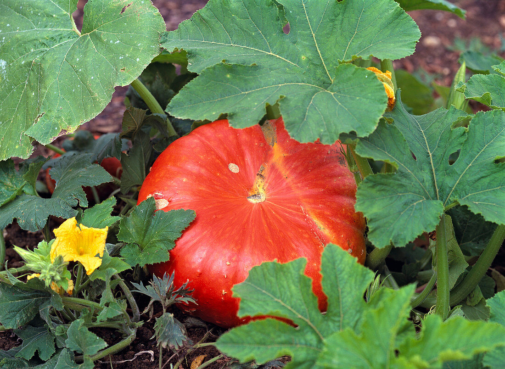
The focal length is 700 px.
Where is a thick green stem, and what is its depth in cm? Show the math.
Pixel: (442, 271)
Endpoints: (442, 215), (443, 319)
Apparent span = sqrt((443 - 442)^2 + (319 - 215)^2) = 104 px
Physical span: about 16.2 cm
Depth = focal length * physical span / apparent span = 700 * 16.2 / 104 = 109.0 cm
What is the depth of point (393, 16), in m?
1.165
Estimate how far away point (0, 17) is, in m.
1.321
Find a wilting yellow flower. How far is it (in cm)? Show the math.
Pixel: (79, 244)
Endpoints: (54, 234), (103, 252)
Apparent span = sqrt((103 - 54)^2 + (252 - 234)^2) = 52 px
Physical span: about 7.8 cm
Depth = focal length * physical span / apparent span = 700 * 7.8 / 52 = 105.0 cm
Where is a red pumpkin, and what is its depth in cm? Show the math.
Pixel: (251, 209)
Endpoints: (138, 201), (354, 188)
Apparent span = sqrt((354 - 138)^2 + (201 - 188)^2) = 216 px
Physical span: about 37.7 cm
Depth = focal length * physical span / apparent span = 700 * 37.7 / 216 = 122.2 cm
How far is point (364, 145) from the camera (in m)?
1.061
